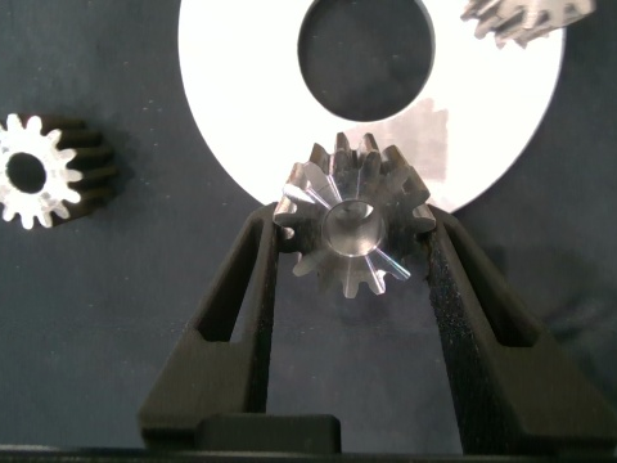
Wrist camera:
Using depth, how far is the silver planetary gear @ (352,234) from the white carrier disc @ (225,104) (centimeters)?
8.2 cm

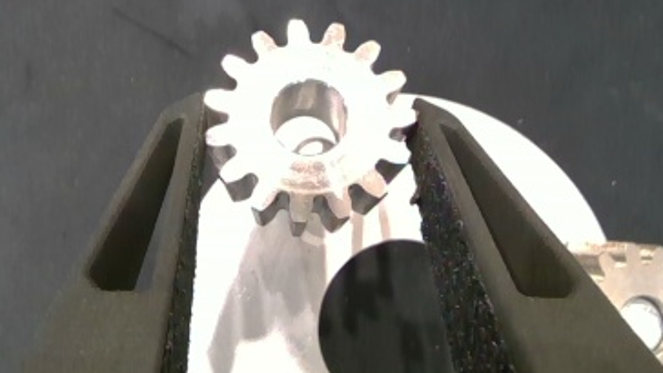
Using depth, how far is the spot at (303,82) from the spot at (403,335) (centimeters)?
10.4 cm

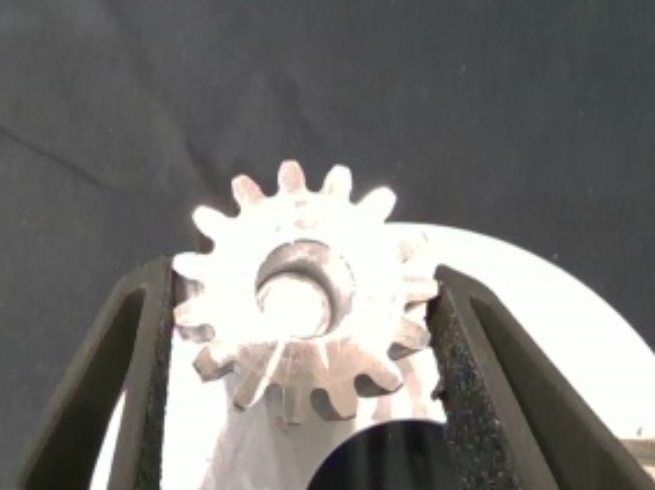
Using depth, how far is the silver gear @ (299,303) from the white disc @ (586,366) (centimeters)?
8.8 cm

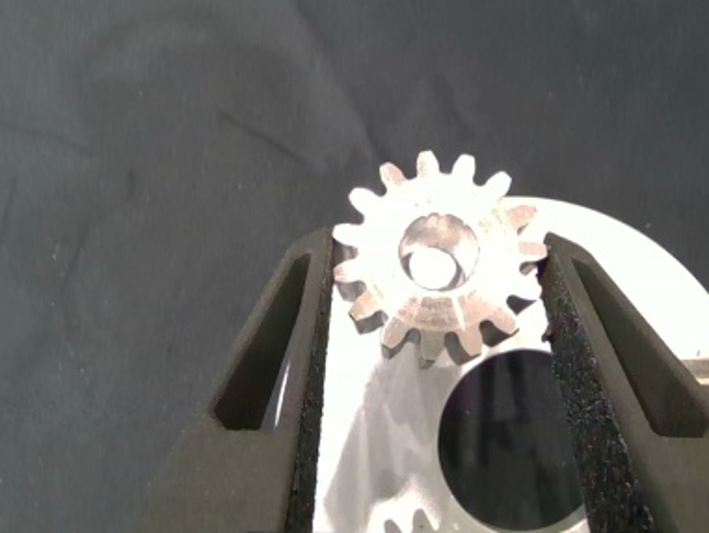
Using depth, how far is the spot at (110,228) from the planetary gears @ (438,284) (centimeters)?
10.6 cm

